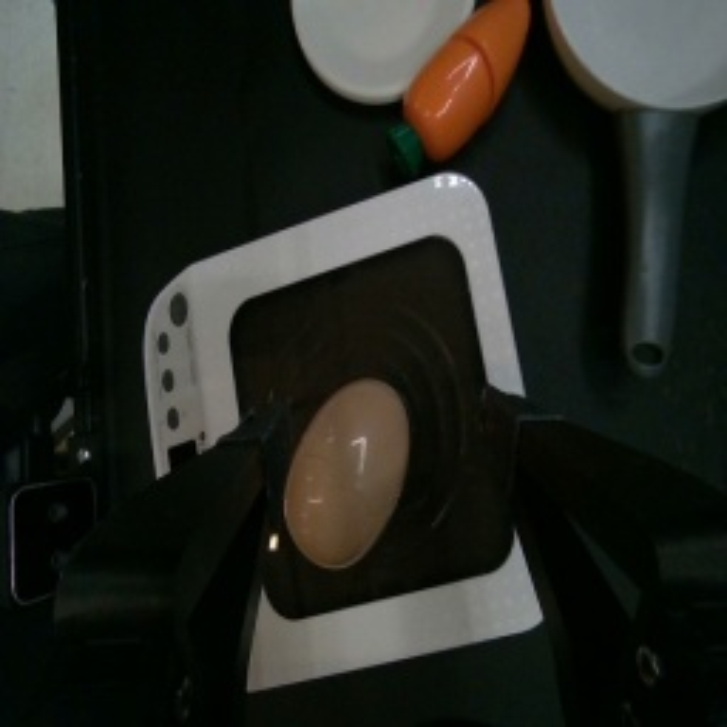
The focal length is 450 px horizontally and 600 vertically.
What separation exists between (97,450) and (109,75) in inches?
5.72

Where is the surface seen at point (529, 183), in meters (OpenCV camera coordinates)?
(0.080, -0.065, 0.212)

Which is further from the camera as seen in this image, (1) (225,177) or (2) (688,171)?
(1) (225,177)

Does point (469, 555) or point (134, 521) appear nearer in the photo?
point (134, 521)

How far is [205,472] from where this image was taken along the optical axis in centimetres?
9.9

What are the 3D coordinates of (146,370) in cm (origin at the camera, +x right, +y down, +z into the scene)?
(-9.8, 0.2, 20.1)

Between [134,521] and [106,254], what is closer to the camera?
[134,521]

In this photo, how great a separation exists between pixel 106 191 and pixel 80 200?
1.2 centimetres

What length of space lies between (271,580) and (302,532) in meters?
0.05

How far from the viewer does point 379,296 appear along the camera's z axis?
0.19m

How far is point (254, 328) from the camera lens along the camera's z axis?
19.4 cm

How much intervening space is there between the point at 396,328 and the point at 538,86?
0.12 m

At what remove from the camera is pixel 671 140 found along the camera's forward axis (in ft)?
0.59

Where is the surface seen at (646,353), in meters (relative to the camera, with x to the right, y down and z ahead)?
(0.116, -0.003, 0.181)

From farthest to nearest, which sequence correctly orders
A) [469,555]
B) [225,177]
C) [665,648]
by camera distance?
[225,177], [469,555], [665,648]

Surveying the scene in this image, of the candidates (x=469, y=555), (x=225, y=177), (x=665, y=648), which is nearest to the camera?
(x=665, y=648)

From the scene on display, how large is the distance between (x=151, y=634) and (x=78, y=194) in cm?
21.3

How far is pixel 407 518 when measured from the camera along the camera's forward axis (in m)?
0.19

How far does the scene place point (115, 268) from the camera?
0.23m

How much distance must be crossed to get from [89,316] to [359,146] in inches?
5.82

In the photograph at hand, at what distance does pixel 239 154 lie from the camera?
21.9 centimetres

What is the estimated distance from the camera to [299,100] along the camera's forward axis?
0.709ft

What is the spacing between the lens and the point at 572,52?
0.19 m
